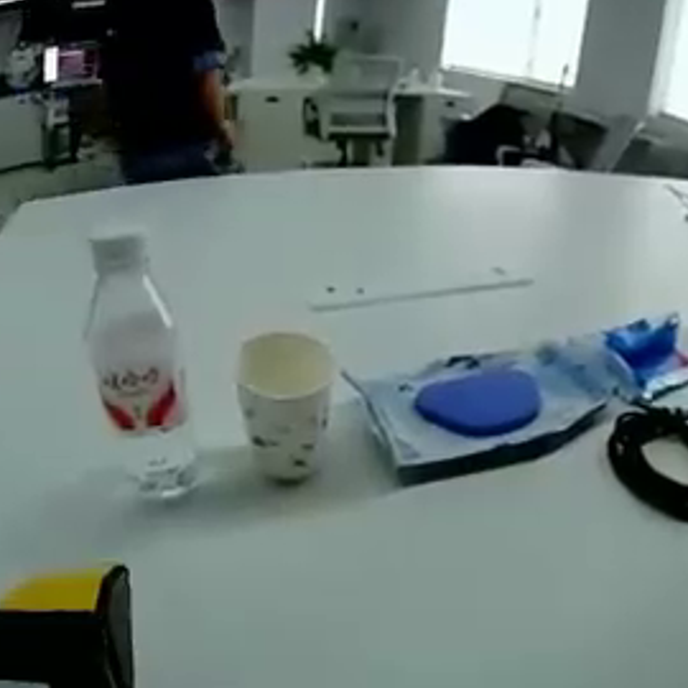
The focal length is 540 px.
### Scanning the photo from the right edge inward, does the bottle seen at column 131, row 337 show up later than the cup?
yes

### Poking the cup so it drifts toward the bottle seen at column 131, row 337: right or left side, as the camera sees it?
right

